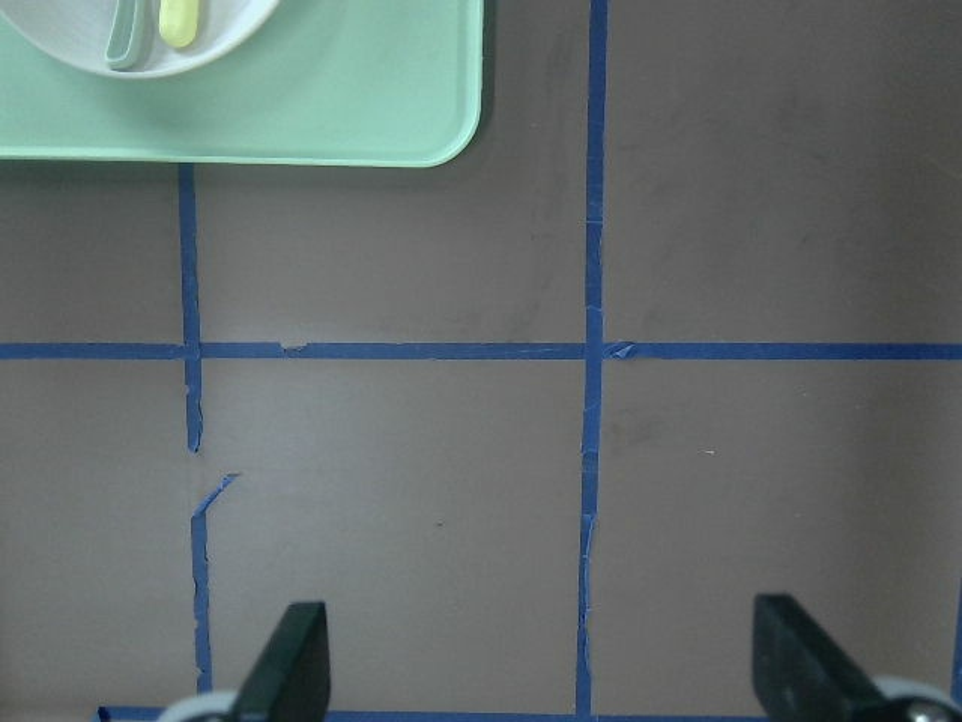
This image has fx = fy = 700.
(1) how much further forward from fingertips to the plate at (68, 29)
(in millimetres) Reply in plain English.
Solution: The plate at (68, 29) is 261 millimetres ahead.
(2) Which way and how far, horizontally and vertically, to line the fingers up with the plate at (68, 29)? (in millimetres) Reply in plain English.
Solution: Go 254 millimetres to the left and 224 millimetres up.
